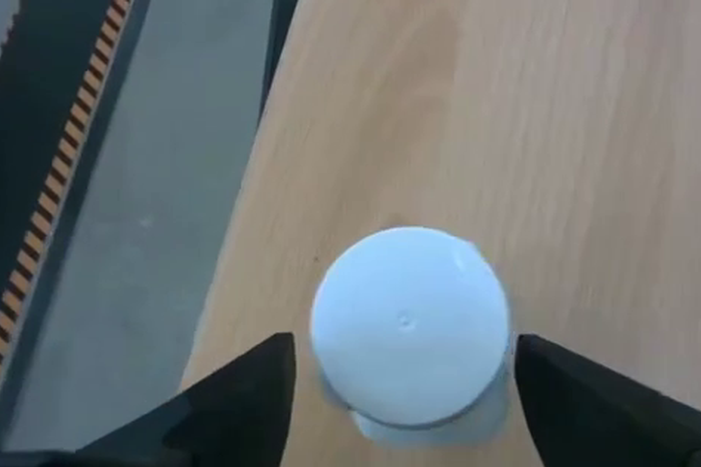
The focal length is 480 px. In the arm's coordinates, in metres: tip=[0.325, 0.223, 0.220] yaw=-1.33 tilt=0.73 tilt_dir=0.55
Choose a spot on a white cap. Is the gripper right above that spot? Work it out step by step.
White cap: pixel (410, 316)
Spot straight below the gripper: (407, 353)
Gap right in the image ≈ 0.005 m
Gap up in the image ≈ 0.004 m
Image right, in the arm's axes = (cos(yaw), sin(yaw)) = (cos(-1.33), sin(-1.33)) = (0.238, -0.971)
Image up, in the arm's axes = (-sin(yaw), cos(yaw)) = (0.971, 0.238)
Move = gap right · image right + gap up · image up = 0.005 · (0.238, -0.971) + 0.004 · (0.971, 0.238) = (0.005, -0.004) m
Target = tip + move = (0.325, 0.223) + (0.005, -0.004) = (0.330, 0.219) m
Distance to move = √(0.005² + (-0.004)²) = 0.006 m
Lined up (within 0.02 m)? 0.006 < 0.02, so yes
